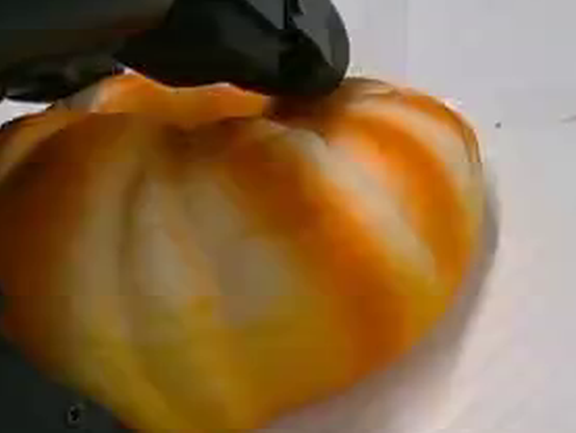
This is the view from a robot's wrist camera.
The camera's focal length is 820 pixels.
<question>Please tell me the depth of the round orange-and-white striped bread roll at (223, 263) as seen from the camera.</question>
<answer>13.9 cm</answer>
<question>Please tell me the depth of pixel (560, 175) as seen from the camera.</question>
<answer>18.0 cm</answer>
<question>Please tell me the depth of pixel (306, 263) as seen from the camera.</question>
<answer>14.1 cm</answer>
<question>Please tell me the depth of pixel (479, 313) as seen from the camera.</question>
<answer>16.0 cm</answer>
